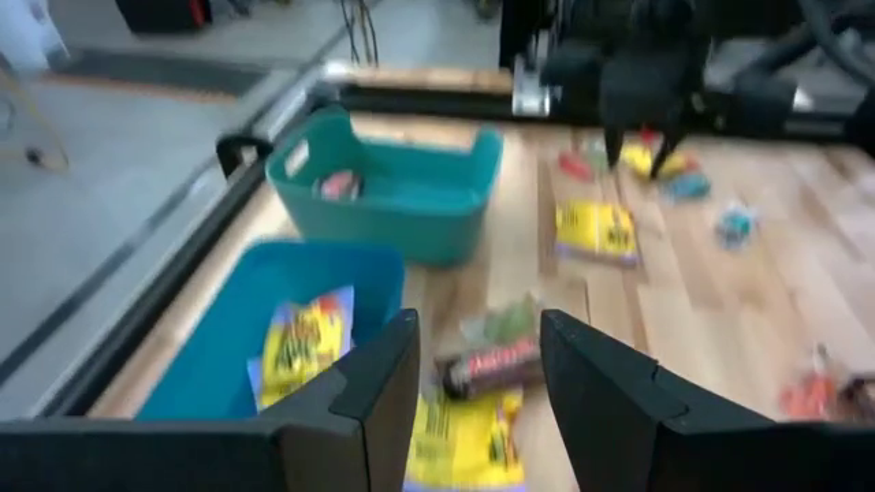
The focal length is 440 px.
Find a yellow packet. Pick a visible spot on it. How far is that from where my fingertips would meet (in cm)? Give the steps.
Where the fingertips would meet: pixel (482, 327), depth: about 11.0 cm
Yellow packet: pixel (594, 223), depth: about 44.6 cm
Forward = object depth - fingertip depth = 44.6 - 11.0 = 33.6 cm
Right of the fingertips: about 14.4 cm
Down from the fingertips: about -4.6 cm
Total distance = sqrt(forward^2 + right^2 + down^2) = sqrt(33.6^2 + 14.4^2 + (-4.6)^2) = 36.8 cm
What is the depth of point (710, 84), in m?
0.32
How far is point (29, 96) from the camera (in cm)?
265.1
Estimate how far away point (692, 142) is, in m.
0.57
